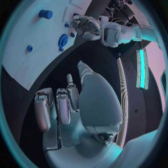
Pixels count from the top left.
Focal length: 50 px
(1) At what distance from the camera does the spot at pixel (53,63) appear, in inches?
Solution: ~10 in.
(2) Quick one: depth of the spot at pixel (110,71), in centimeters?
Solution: ~128 cm.
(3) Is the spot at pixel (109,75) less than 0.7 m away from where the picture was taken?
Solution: No.
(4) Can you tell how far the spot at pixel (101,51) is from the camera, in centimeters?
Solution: ~147 cm.
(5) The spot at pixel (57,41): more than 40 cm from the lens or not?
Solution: No.
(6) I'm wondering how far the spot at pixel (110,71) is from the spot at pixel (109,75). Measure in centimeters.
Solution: ~18 cm.
